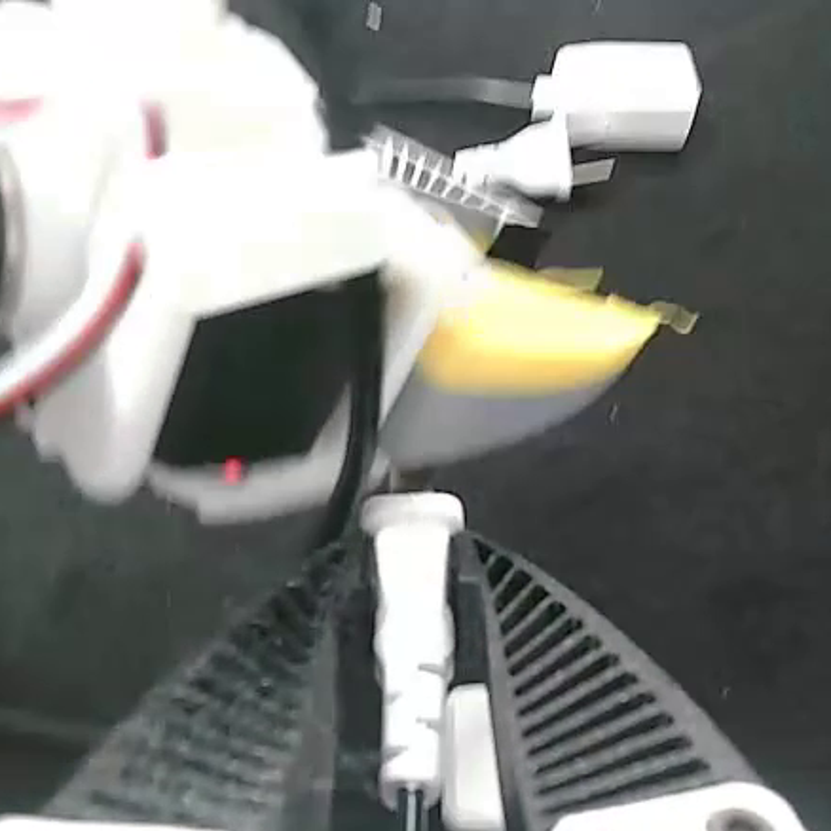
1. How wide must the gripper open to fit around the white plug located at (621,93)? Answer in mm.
36
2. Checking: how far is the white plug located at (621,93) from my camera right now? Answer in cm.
29.3
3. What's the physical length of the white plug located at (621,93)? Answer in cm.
5.7
